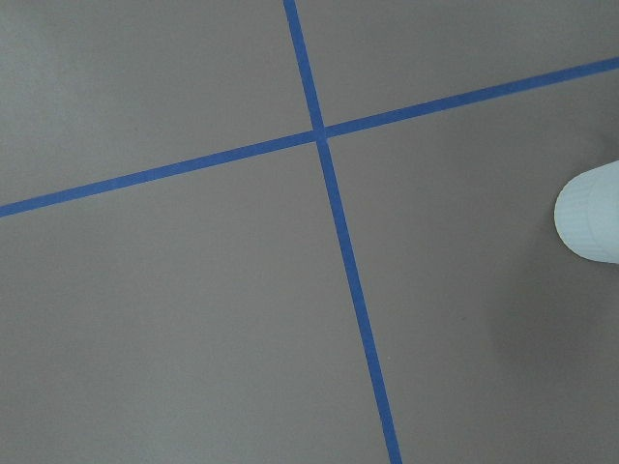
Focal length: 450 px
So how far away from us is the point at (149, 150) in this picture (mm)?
402
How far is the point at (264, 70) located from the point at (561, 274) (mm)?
310
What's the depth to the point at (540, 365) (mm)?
381
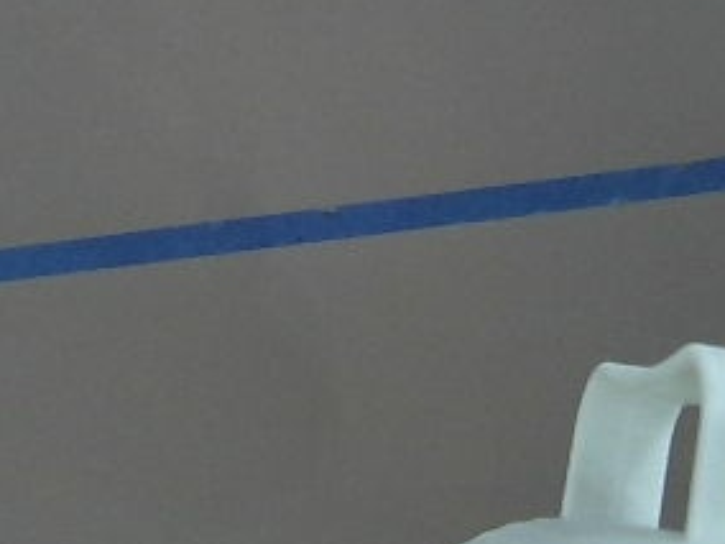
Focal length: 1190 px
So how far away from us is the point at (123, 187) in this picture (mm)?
349
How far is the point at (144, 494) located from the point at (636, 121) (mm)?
181
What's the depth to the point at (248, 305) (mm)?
349
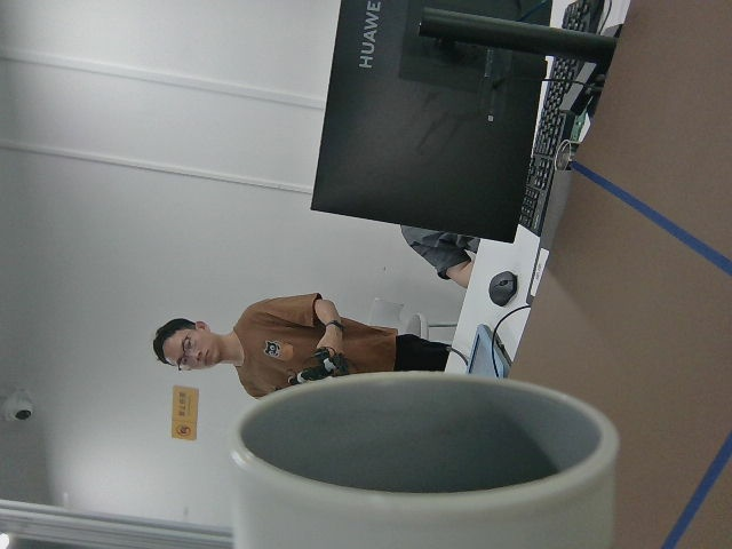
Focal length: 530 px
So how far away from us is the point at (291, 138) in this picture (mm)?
2582
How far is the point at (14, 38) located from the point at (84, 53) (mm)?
315
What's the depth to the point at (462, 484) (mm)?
159
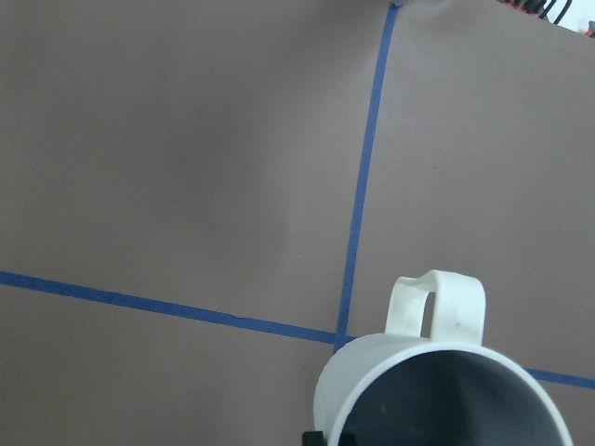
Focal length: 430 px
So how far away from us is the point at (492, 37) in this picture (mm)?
480
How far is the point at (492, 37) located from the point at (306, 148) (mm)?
257
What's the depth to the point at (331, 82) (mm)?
428
